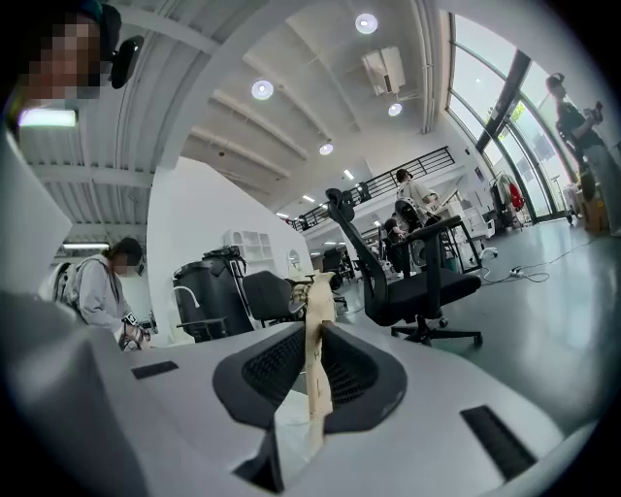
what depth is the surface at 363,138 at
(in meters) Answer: 5.05 meters
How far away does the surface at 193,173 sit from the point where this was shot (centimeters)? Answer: 216 centimeters
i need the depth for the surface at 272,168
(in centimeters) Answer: 585 centimeters
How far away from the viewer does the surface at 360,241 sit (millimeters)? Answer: 666 millimeters
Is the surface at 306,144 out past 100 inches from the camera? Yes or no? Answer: yes
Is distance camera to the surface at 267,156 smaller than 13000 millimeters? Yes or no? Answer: yes
